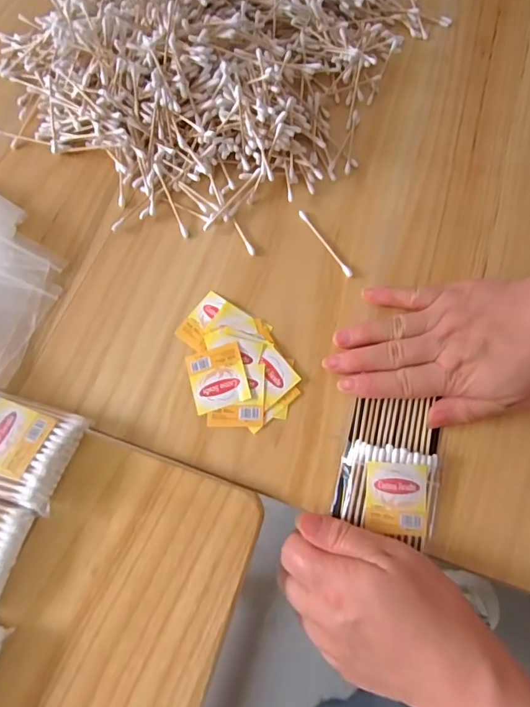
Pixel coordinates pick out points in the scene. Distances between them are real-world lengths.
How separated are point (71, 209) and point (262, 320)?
0.189 m

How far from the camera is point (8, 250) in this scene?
0.372m

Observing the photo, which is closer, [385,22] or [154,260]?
[154,260]

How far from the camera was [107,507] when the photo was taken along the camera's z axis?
33.1cm

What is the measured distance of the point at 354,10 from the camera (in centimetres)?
41.0

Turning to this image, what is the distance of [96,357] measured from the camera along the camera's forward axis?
36.6 cm

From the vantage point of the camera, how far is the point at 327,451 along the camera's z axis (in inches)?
13.17

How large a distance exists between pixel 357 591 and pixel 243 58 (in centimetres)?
39.8

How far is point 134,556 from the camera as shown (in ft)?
1.059

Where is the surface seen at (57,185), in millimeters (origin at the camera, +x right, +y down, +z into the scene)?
(-176, -148, 401)

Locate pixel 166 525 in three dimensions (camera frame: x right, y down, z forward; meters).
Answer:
(-0.059, 0.103, 0.326)

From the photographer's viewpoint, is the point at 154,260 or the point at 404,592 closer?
the point at 404,592

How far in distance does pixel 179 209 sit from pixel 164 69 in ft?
0.399

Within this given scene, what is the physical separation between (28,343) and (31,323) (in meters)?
0.015

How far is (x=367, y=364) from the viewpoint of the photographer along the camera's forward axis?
1.087 ft

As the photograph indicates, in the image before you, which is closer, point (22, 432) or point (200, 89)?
point (22, 432)

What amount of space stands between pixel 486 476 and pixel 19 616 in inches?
11.76

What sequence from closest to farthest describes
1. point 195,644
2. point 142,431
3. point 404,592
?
1. point 404,592
2. point 195,644
3. point 142,431

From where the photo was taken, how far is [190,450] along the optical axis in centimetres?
34.4

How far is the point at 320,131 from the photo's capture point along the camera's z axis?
391 millimetres

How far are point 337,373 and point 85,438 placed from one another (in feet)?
0.580

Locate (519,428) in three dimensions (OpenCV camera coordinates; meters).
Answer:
(0.177, 0.049, 0.319)

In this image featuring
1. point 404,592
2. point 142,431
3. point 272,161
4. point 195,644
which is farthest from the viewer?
point 272,161
